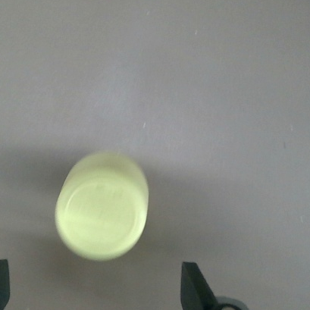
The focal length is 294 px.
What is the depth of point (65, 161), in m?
0.261
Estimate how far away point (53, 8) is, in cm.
25.6
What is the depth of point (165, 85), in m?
0.258
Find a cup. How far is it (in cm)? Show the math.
Location: (102, 213)
Edges: (59, 197), (147, 215)
Apparent span = √((147 − 59)² + (215 − 197)²) = 90 px
Real span ≈ 5.5 cm
Depth = focal length × real span / apparent span = 294 × 5.5 / 90 = 18.0 cm
